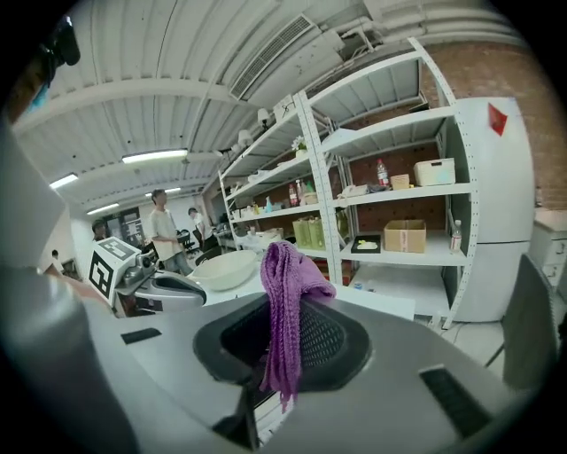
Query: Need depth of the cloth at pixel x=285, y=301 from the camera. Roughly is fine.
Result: roughly 9 centimeters
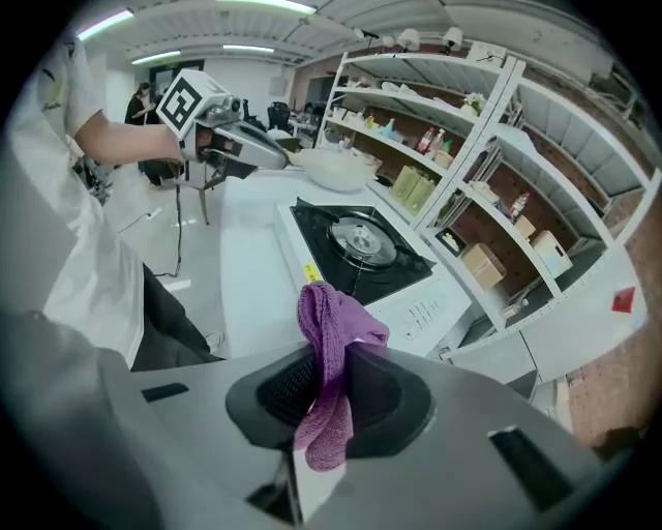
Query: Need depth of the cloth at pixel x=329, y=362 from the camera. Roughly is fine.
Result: roughly 9 centimeters
